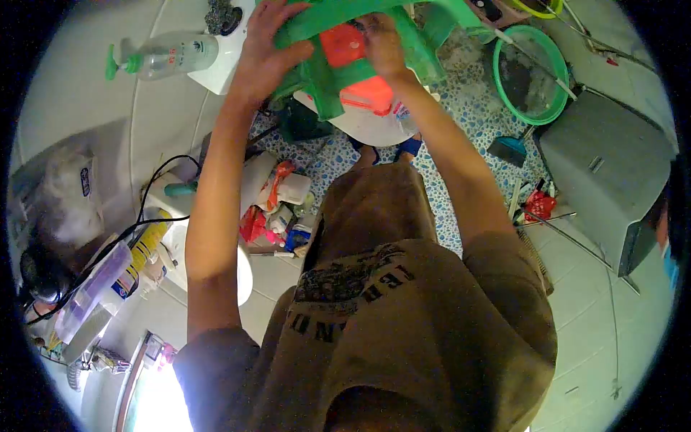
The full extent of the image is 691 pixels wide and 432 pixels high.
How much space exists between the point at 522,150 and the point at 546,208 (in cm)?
49.2

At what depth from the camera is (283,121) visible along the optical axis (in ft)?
3.56

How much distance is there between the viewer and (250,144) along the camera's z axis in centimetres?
114.6

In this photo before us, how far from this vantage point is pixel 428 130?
12.33 inches

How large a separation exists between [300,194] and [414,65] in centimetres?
94.0

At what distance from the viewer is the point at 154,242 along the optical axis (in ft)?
1.65

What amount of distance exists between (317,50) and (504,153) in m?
1.22

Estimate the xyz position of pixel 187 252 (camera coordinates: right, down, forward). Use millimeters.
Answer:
(-192, 51, 214)

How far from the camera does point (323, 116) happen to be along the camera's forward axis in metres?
0.42

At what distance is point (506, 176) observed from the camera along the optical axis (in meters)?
1.14

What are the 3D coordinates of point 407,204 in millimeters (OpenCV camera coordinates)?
(167, -15, 600)

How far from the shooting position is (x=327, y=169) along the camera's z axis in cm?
126.9

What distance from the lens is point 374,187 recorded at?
67.3cm

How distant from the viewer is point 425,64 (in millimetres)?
372

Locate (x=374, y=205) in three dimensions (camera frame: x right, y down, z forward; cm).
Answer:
(7.5, -1.3, 61.0)
